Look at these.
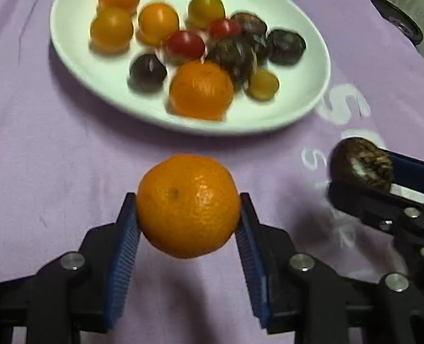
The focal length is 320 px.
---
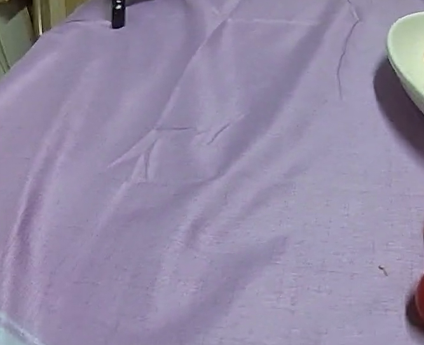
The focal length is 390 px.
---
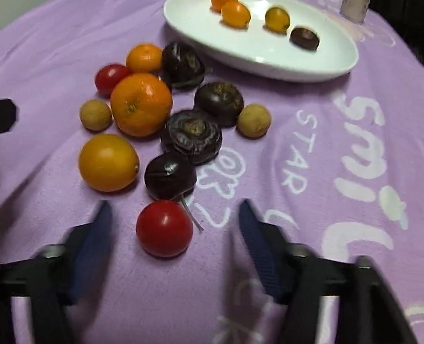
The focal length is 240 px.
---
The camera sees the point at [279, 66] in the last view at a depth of one hundred eighty-three millimetres.
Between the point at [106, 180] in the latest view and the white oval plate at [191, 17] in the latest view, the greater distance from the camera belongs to the white oval plate at [191, 17] in the latest view.
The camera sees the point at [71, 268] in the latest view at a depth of sixty-eight millimetres.
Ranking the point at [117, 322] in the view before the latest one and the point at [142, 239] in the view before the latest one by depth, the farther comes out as the point at [142, 239] in the view before the latest one.
